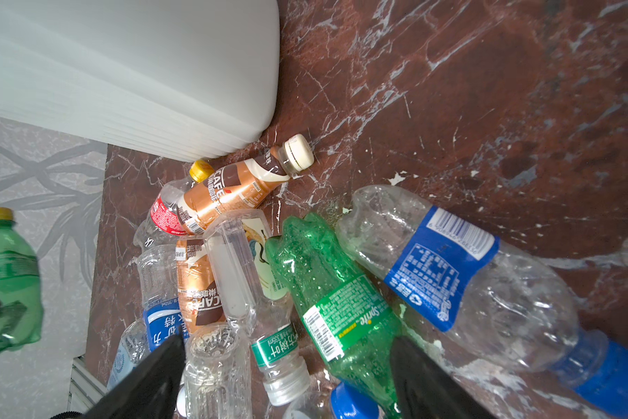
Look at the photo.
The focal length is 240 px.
(1) If the green bottle at (352, 323) were picked up and set down right beside the yellow cap at (201, 170), would it have moved mostly toward the camera or away from the camera?
Solution: away from the camera
(2) Scanning the photo from top to bottom, do you reach the green bottle at (352, 323) after the yellow cap at (201, 170)?
Solution: yes
(3) For a vector drawn from the blue cap at (352, 405) to the yellow cap at (201, 170) in image coordinates, does its horizontal component point right or left?
Solution: left
(4) Suppose the image were accidentally flipped horizontally. Would the yellow cap at (201, 170) then show up to the left or right of the green bottle at (352, 323)?
Solution: right
(5) Starting a slow upward pan at the bottom of the picture, which would a viewer see before the other: the blue cap at (352, 405) or the green bottle at (352, 323)?
Solution: the blue cap
(6) Pushing a blind up over this picture from the bottom, which disappears first: the yellow cap at (201, 170) or the blue cap at (352, 405)?
Solution: the blue cap
